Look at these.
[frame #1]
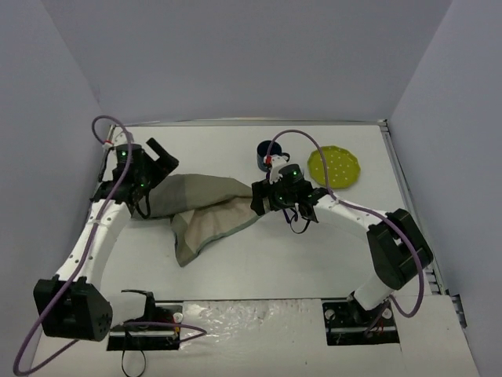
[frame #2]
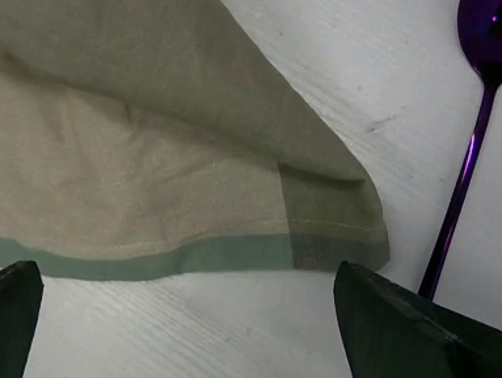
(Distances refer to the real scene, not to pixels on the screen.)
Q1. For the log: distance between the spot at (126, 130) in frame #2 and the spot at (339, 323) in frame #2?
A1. Roughly 13 cm.

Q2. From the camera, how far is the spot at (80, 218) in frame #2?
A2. Around 23 cm.

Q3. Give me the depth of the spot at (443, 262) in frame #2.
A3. Approximately 21 cm.

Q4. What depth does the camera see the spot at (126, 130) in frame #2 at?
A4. 23 cm or so.

